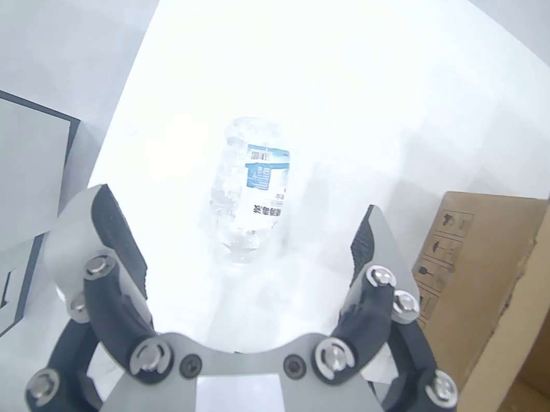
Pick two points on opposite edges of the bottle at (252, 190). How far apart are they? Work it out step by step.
Physical size ~ 7.8 cm
Opposite edges: (214, 183), (284, 196)
Size in the image = sqrt((284 - 214)**2 + (196 - 183)**2) = 71 px
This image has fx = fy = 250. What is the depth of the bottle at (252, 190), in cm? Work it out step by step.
Depth = focal length * physical size / size in the image = 250 * 7.8 / 71 = 27.5 cm
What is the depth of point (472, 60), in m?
0.349
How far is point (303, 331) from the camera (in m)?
0.341
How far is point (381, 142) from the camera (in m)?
0.336
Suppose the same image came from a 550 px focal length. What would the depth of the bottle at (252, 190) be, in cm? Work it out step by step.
Depth = focal length * physical size / size in the image = 550 * 7.8 / 71 = 60.4 cm
